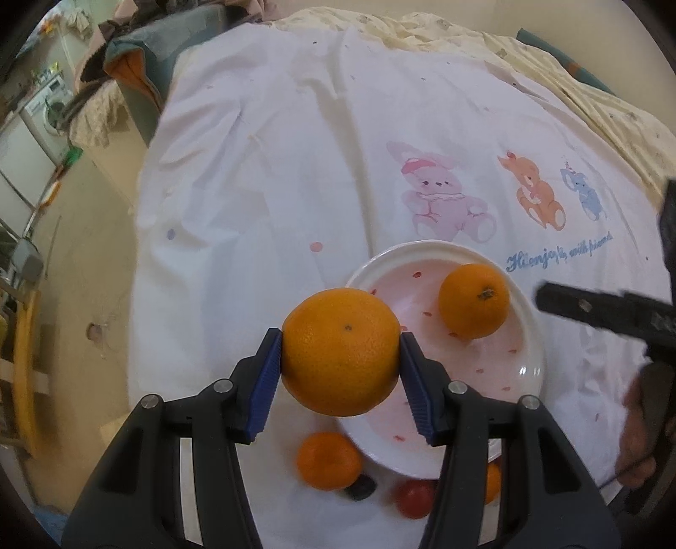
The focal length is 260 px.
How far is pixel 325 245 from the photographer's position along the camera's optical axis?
23.0 centimetres

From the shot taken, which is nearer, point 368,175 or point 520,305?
point 520,305

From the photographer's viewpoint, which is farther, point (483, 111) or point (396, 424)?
point (483, 111)

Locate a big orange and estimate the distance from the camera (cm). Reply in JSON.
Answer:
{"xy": [340, 351], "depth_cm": 9.9}

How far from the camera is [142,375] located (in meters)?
0.158

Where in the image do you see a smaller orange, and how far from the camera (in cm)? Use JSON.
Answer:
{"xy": [474, 300], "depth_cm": 17.7}

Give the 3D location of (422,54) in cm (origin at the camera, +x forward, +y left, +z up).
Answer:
(48.9, -22.2, 58.1)

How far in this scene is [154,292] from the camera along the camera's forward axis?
0.607 ft

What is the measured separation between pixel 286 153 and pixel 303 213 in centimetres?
9.0

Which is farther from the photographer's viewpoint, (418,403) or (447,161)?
(447,161)

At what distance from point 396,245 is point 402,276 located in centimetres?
2.7

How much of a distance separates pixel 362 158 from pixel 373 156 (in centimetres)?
2.1

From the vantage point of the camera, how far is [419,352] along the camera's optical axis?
9.8 centimetres

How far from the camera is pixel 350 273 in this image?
222mm

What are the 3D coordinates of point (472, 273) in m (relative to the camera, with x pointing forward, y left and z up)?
(0.186, -0.104, -0.002)

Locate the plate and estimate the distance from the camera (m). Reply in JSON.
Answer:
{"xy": [533, 346], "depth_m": 0.183}

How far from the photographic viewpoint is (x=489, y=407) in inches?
2.56

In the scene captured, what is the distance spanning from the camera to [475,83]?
42.0cm

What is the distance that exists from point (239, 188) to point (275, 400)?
7.64 inches

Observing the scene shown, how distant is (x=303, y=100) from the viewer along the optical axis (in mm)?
323
